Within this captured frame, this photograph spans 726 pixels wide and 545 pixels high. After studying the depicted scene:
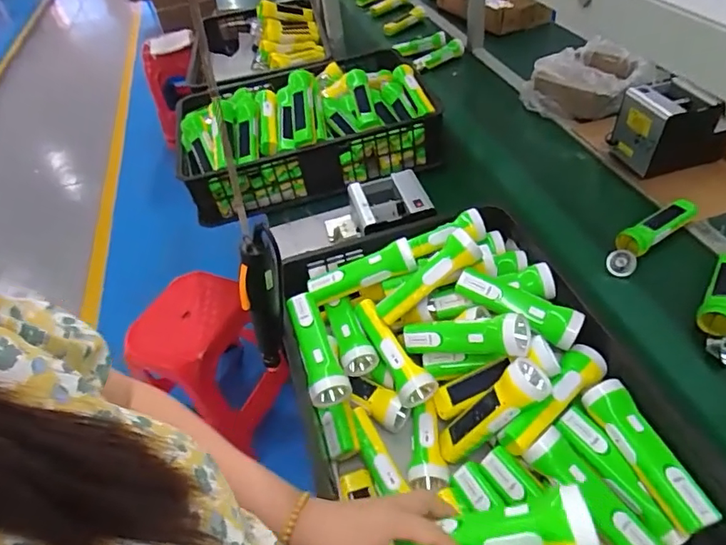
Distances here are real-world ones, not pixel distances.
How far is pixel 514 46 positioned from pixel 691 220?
0.91m

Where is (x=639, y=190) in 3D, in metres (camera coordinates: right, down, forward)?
(0.587, -0.173, 1.045)

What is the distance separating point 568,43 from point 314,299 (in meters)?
1.16

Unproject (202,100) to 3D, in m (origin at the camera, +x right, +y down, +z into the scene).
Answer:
(-0.413, -0.442, 1.264)

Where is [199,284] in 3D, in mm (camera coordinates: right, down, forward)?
(-479, 37, 1443)

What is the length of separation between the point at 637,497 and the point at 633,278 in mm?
440

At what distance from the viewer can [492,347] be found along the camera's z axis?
2.069ft

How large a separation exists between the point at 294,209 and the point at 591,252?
0.63 meters

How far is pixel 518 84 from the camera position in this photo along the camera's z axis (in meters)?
1.45

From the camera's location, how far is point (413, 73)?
1202 mm

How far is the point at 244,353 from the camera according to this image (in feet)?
6.28

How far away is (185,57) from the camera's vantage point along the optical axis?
2.51 metres

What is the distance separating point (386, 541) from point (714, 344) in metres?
0.64

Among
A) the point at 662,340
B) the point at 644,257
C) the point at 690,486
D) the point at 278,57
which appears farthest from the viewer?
the point at 278,57

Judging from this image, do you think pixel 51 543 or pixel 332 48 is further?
pixel 332 48

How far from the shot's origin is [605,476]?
0.58 m

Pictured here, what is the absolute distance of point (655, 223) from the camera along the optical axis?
3.033ft

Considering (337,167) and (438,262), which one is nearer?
(438,262)

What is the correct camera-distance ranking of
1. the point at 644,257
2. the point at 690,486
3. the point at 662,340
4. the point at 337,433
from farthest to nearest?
1. the point at 644,257
2. the point at 662,340
3. the point at 337,433
4. the point at 690,486

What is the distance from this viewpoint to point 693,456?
0.55 metres

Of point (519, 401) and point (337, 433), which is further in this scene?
point (337, 433)

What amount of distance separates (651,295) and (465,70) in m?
1.07

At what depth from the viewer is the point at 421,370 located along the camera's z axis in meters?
0.67
